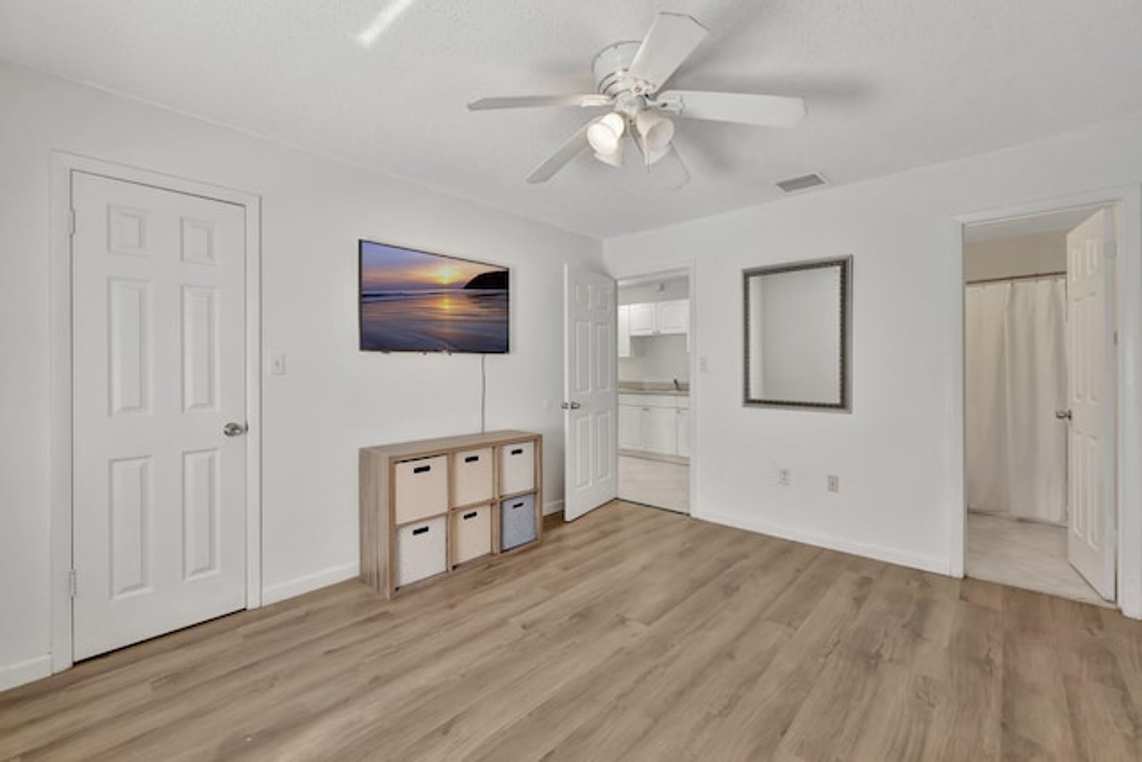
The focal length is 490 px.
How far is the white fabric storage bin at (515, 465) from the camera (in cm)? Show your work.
Endpoints: (517, 443), (517, 493)
Actual size ≈ 35.2 cm
Size in pixels = 493 - 443 = 50 px
Depth = focal length × actual size / size in pixels = 490 × 35.2 / 50 = 345.0 cm
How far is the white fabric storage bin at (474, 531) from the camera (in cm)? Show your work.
Endpoints: (491, 505), (453, 565)
Actual size ≈ 45.6 cm
Size in pixels = √((491 - 453)² + (565 - 505)²) = 71 px
Depth = focal length × actual size / size in pixels = 490 × 45.6 / 71 = 314.7 cm
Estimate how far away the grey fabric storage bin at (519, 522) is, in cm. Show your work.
Endpoints: (518, 496), (519, 547)
Actual size ≈ 35.0 cm
Size in pixels = √((519 - 518)² + (547 - 496)²) = 51 px
Depth = focal length × actual size / size in pixels = 490 × 35.0 / 51 = 336.3 cm
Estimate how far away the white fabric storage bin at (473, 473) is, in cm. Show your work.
Endpoints: (473, 450), (473, 504)
Actual size ≈ 34.6 cm
Size in pixels = 504 - 450 = 54 px
Depth = focal length × actual size / size in pixels = 490 × 34.6 / 54 = 314.0 cm
